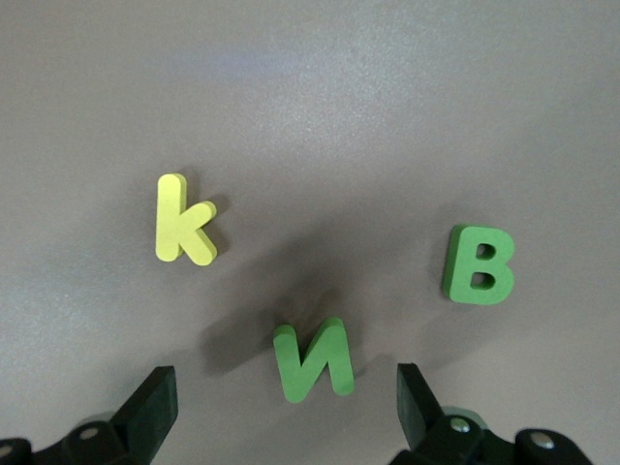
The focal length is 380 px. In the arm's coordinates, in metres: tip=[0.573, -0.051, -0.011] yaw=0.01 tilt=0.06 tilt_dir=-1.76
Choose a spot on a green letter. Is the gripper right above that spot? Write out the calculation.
Green letter: at (327, 349)
Spot straight below the gripper: (287, 370)
Offset right in the image: about 0.017 m
Offset up in the image: about 0.016 m
Image right, in the arm's axes = (cos(yaw), sin(yaw)) = (cos(0.01), sin(0.01)) = (1.000, 0.010)
Image up, in the arm's axes = (-sin(yaw), cos(yaw)) = (-0.010, 1.000)
Move = offset right * image right + offset up * image up = 0.017 * (1.000, 0.010) + 0.016 * (-0.010, 1.000) = (0.017, 0.016) m
Target = tip + move = (0.573, -0.051) + (0.017, 0.016) = (0.590, -0.035) m
Length of the move = sqrt(0.017^2 + 0.016^2) = 0.023 m
Lined up (within 0.02 m)? 0.023 >= 0.02, so no
